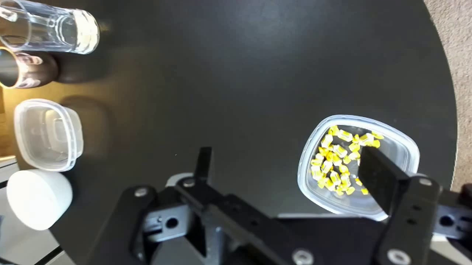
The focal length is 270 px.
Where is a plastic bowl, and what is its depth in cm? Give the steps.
Location: (48, 127)
Endpoints: (15, 135), (82, 135)
Size in pixels = 82 - 15 = 67 px
Actual size ≈ 17.9 cm
Depth = focal length × actual size / size in pixels = 270 × 17.9 / 67 = 72.1 cm
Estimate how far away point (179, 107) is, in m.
0.584
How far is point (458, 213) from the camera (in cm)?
11.1
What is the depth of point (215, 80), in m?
0.544
